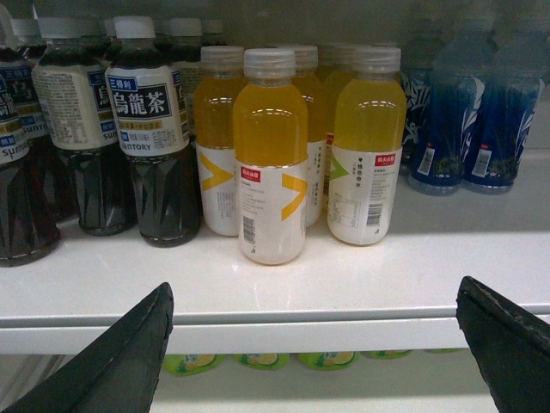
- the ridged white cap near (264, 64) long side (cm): 3.9
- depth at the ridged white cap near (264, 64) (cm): 25.6
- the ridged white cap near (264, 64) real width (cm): 2.1
